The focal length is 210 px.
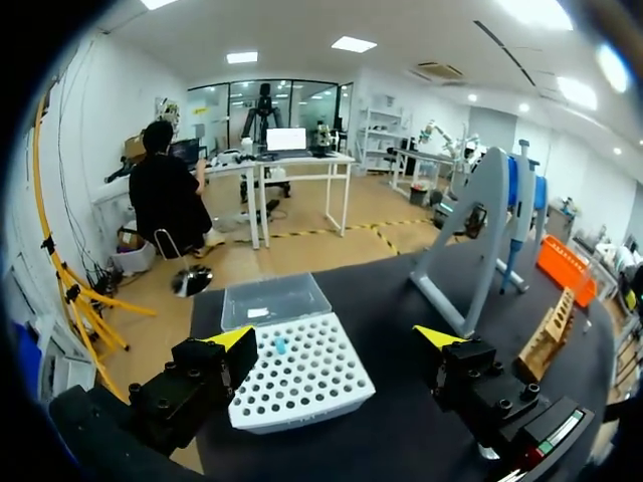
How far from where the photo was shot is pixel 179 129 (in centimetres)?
323.3

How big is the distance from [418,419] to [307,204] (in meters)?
2.668

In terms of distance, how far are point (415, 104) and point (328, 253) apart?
4.631 m

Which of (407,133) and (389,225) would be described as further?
(407,133)

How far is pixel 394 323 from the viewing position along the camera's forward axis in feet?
0.991

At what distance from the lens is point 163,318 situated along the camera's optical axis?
1063mm

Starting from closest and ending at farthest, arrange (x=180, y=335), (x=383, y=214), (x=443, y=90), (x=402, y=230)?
(x=180, y=335) → (x=402, y=230) → (x=383, y=214) → (x=443, y=90)

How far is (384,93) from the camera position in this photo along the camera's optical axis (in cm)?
370.4

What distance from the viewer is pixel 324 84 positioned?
444.3 centimetres

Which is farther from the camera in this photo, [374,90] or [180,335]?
[374,90]

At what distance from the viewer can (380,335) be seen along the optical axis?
0.927ft

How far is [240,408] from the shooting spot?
0.129 meters

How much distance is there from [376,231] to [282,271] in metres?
1.101

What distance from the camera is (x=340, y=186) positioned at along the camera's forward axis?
11.196 feet

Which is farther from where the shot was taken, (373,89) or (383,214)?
(373,89)

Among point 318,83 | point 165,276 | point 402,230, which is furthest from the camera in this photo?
point 318,83

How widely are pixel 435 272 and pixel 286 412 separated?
0.388 m

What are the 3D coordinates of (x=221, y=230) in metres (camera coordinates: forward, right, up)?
(2.028, -1.158, 0.220)

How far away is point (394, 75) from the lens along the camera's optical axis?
3467 millimetres

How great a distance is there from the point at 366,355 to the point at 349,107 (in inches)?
228.25

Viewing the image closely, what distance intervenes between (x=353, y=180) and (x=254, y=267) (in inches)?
111.37

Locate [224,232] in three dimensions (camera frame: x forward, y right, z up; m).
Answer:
(1.993, -1.100, 0.194)

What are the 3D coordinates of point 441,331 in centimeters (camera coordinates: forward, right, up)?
(28.7, 17.2, -12.7)
